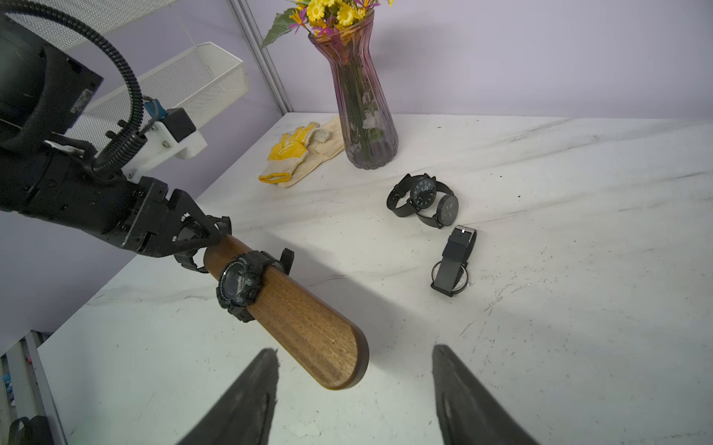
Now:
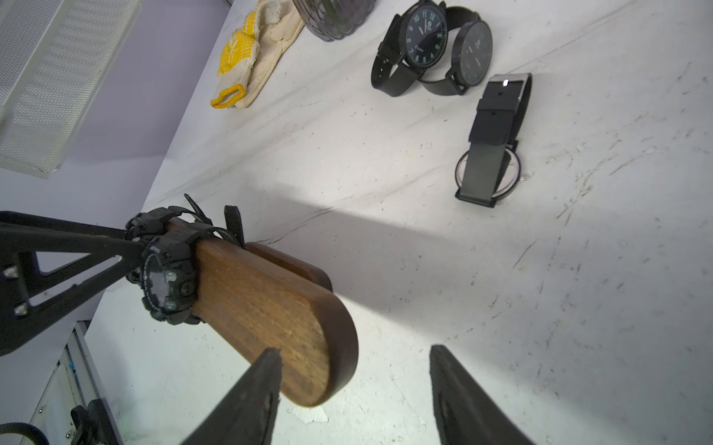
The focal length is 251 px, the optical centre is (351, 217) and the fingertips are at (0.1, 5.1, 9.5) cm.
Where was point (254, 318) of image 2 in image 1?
[307, 327]
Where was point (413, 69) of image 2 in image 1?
[414, 206]
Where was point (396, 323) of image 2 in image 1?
[383, 363]
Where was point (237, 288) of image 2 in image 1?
[298, 306]
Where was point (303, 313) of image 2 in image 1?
[346, 331]
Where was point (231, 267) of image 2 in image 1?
[296, 291]
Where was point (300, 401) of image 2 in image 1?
[329, 383]
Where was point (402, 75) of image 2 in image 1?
[407, 207]
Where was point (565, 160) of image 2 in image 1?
[490, 280]
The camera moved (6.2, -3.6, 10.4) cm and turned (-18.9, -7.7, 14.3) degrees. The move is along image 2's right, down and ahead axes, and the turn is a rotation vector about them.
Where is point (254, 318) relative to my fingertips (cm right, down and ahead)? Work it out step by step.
Match in image 1: (307, 327)
Lens distortion: small
Without the rotation = (307, 327) rotated by (18.9, 7.7, -14.3) degrees = (359, 241)
Shift in x = 359 - 254 = 105 px
Pixels from centre = 359 - 351 = 8 px
Depth = (focal length * move right - pixels from centre * move ahead) / shift = (251 * 6.2 - 8 * 10.4) / 105 = (1556.2 - 83.2) / 105 = 1473 / 105 = 14.0 cm
Right of the camera ~ -5.5 cm
Down from the camera ~ 5.3 cm
From the fingertips = (right, down, depth) - fingertips = (-5.5, 5.3, 14.0) - (0.1, 5.1, 9.5) = (-5.6, 0.2, 4.5) cm
Would the fingertips close on that exact spot? no
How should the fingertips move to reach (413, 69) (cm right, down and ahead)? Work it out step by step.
Match in image 1: (414, 206)
Lens distortion: small
Without the rotation = (414, 206) rotated by (18.9, 7.7, -14.3) degrees = (442, 94)
Shift in x = 442 - 413 = 29 px
Pixels from centre = 442 - 351 = 91 px
Depth = (focal length * move right - pixels from centre * move ahead) / shift = (251 * 6.2 - 91 * 10.4) / 29 = (1556.2 - 946.4) / 29 = 609.8 / 29 = 21.0 cm
Right of the camera ~ 5.2 cm
Down from the camera ~ -11.6 cm
From the fingertips = (right, down, depth) - fingertips = (5.2, -11.6, 21.0) - (0.1, 5.1, 9.5) = (5.1, -16.7, 11.5) cm
Would the fingertips close on that exact spot? no
